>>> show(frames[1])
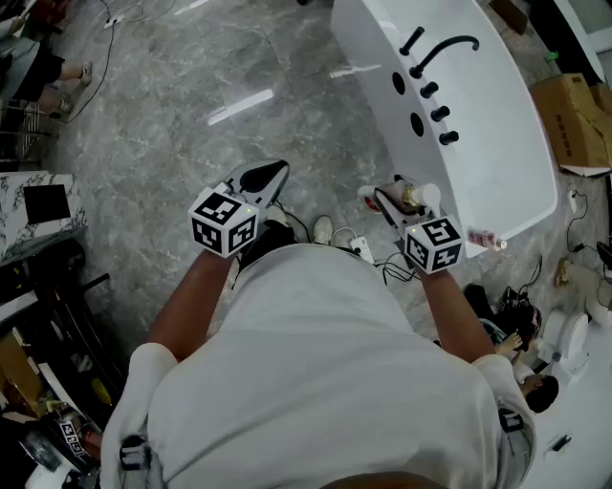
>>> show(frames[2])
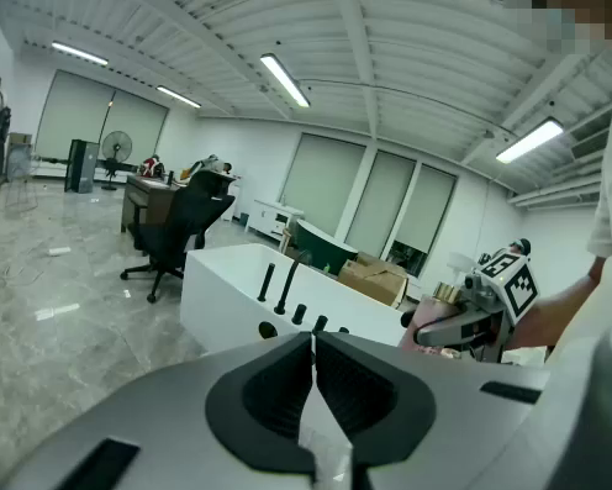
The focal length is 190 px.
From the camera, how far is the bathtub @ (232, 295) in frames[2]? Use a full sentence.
The depth of the bathtub @ (232, 295) in frames[2] is 0.90 m.
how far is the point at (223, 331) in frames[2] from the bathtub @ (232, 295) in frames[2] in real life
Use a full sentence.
The estimated distance from the point at (223, 331) in frames[2] to the bathtub @ (232, 295) in frames[2] is 0.26 m.
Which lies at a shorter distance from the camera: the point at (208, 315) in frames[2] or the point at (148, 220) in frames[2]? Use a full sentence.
Between the point at (208, 315) in frames[2] and the point at (148, 220) in frames[2], the one more in the foreground is the point at (208, 315) in frames[2].
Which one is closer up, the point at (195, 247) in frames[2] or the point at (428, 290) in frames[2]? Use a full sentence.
Looking at the point at (195, 247) in frames[2] and the point at (428, 290) in frames[2], the camera sits closer to the point at (195, 247) in frames[2].
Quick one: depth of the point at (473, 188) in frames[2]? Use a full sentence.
The scene depth at the point at (473, 188) in frames[2] is 2.66 m.
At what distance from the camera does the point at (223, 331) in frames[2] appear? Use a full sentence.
The camera sees the point at (223, 331) in frames[2] at a depth of 0.96 m.
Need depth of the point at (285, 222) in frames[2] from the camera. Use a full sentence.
The point at (285, 222) in frames[2] appears at a camera distance of 3.60 m.
